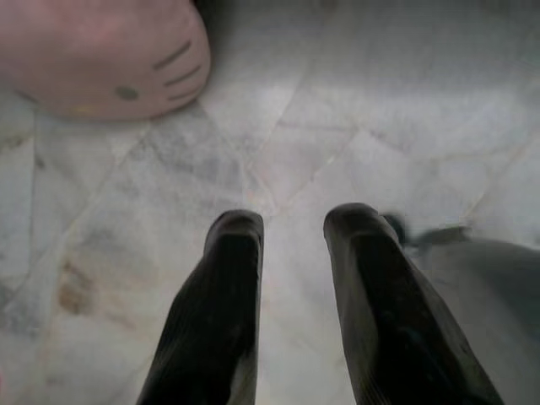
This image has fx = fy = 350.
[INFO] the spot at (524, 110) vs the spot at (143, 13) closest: the spot at (143, 13)
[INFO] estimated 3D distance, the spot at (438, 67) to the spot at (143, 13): 49 centimetres
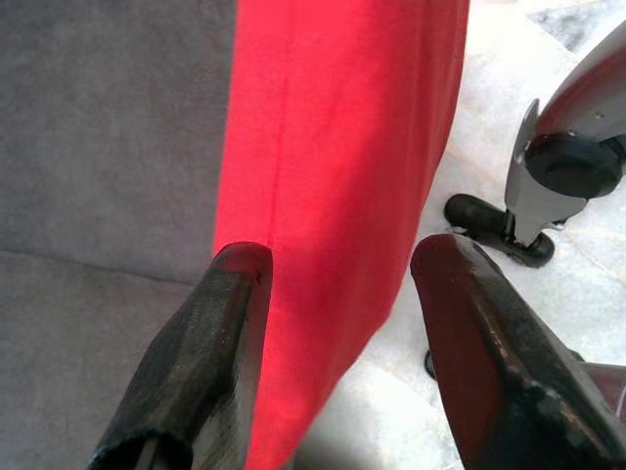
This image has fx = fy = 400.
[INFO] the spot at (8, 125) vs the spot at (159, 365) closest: the spot at (159, 365)
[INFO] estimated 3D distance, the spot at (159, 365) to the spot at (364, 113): 8 centimetres
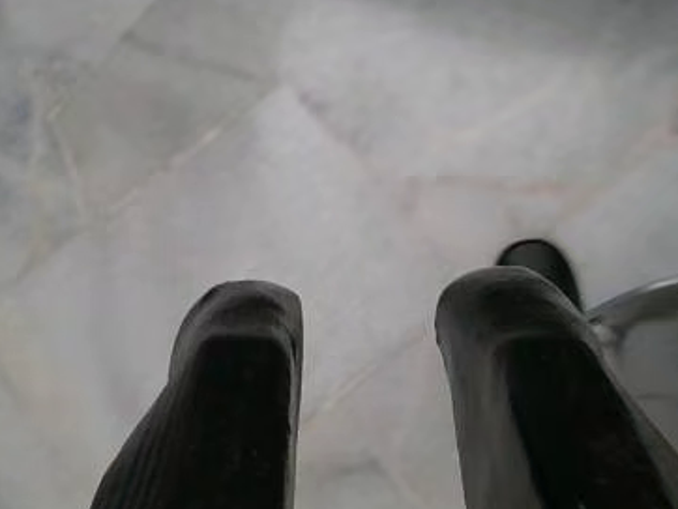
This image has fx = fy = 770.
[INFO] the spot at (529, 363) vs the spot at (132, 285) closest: the spot at (529, 363)
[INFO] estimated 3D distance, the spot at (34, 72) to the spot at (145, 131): 12 centimetres
